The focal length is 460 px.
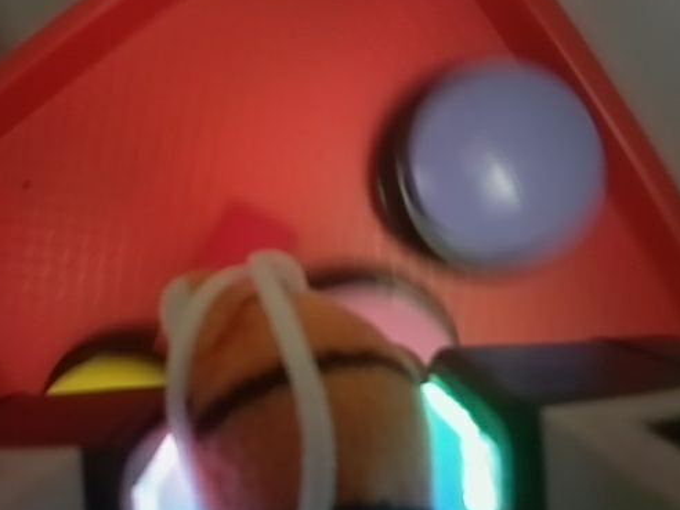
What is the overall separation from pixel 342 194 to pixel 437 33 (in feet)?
0.25

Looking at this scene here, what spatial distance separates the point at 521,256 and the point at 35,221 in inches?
7.37

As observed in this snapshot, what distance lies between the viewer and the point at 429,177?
0.15 m

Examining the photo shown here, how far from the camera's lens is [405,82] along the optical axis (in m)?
0.18

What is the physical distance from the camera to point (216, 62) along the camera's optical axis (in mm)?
176

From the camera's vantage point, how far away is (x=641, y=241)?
193mm

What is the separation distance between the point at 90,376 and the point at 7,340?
5.7cm

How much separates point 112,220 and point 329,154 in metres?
0.09

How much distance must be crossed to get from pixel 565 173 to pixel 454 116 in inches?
1.64

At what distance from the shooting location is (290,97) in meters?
0.18

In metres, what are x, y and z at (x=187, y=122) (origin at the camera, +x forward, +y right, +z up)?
(0.177, -0.060, 0.053)

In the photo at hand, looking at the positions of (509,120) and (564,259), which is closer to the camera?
(509,120)

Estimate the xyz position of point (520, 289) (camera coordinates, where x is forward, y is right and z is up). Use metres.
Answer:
(0.190, 0.074, -0.014)

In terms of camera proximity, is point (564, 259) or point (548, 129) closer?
point (548, 129)

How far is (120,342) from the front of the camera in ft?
0.58

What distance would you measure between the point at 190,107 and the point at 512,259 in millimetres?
134

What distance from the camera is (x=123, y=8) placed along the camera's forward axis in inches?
6.64

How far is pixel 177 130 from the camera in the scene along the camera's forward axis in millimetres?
176

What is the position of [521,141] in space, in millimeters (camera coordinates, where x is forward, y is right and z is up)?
(148, 58, 36)

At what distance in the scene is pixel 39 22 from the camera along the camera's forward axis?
6.84 inches
